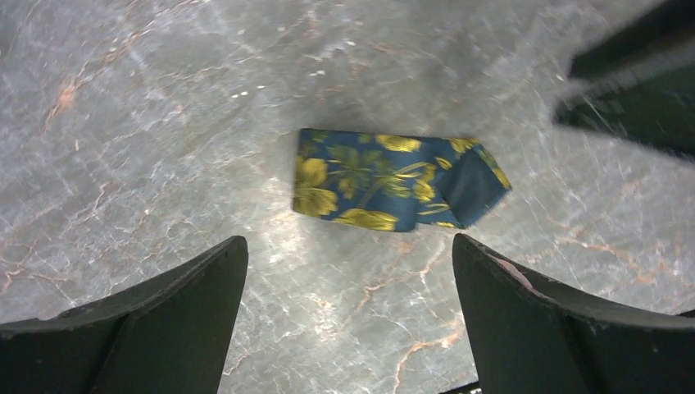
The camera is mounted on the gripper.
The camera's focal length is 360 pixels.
Q1. Is the point at (607, 84) further back in the scene than the point at (219, 192)? Answer yes or no.
A1. No

Q2. Is the point at (546, 335) further back in the scene than the point at (232, 48)? Answer yes or no.
A2. No

Q3. Give the depth of the point at (430, 171) relative to the camera. I need it in millimeters. A rough figure will do.
A3. 268

